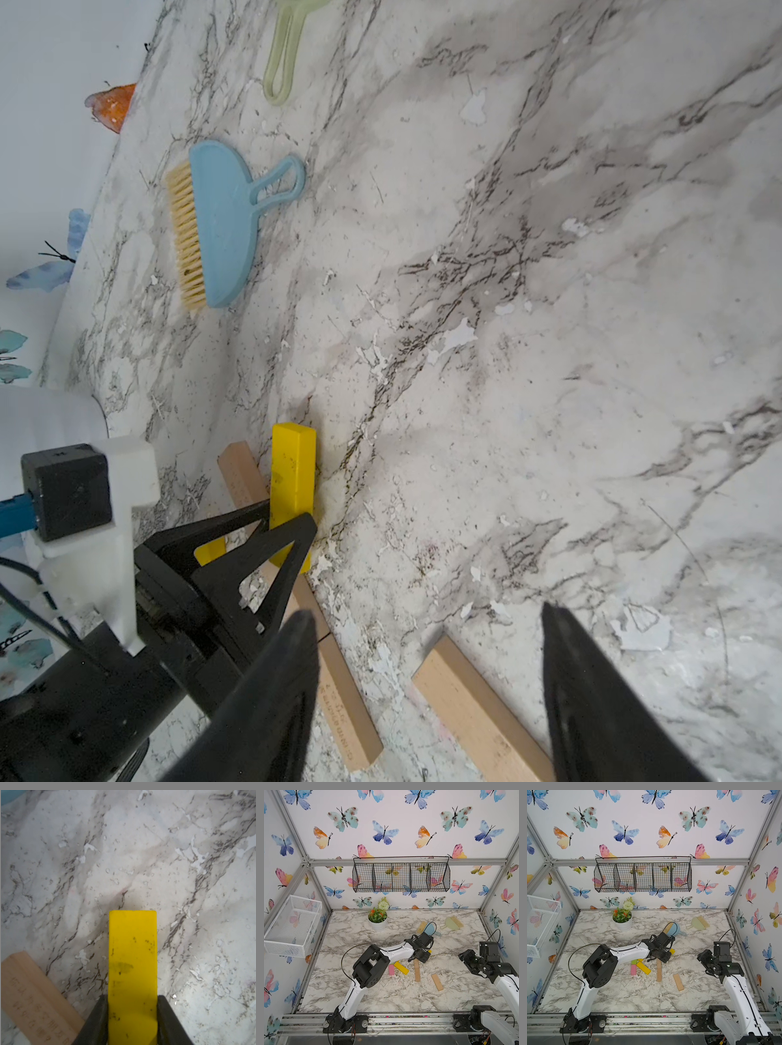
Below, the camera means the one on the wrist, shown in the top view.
For alignment with the blue plug at pixel <6, 516>, would you move the gripper left or right?
[1] right
[2] left
Answer: [2]
Tool tip moves 3.7 centimeters along its heading. Still short of the blue plug at pixel <6, 516> afterwards?
[1] Yes
[2] No
Answer: [1]
